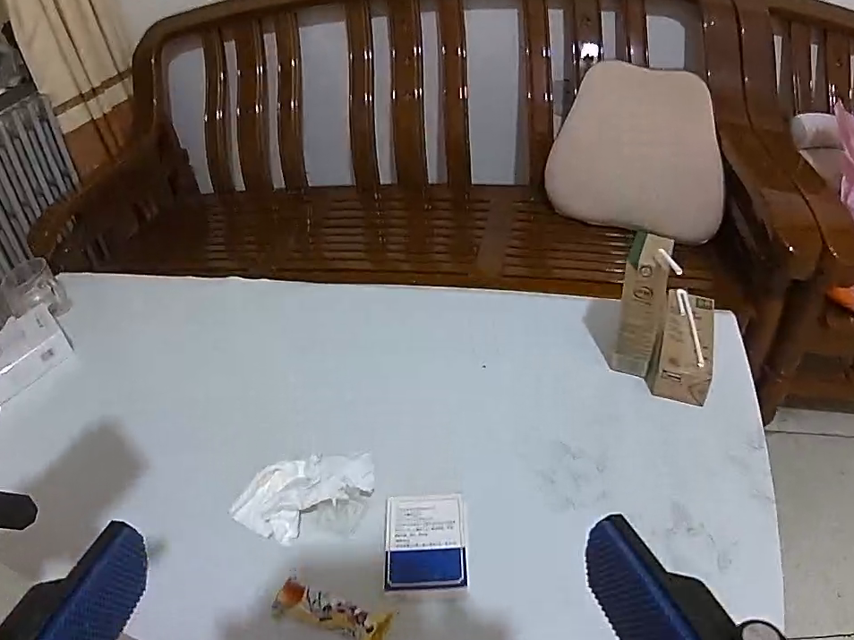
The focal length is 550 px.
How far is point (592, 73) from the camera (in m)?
1.035
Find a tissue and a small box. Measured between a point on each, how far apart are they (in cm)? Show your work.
Tissue: pixel (318, 494), depth: about 41.7 cm
Small box: pixel (422, 526), depth: about 39.8 cm
Offset in the image plane: about 8.2 cm
Depth offset = 41.7 - 39.8 = 1.9 cm
Total distance = sqrt(offset in the image plane^2 + depth offset^2) = sqrt(8.2^2 + 1.9^2) = 8.4 cm
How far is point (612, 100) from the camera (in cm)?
100.5
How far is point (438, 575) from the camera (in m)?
0.367
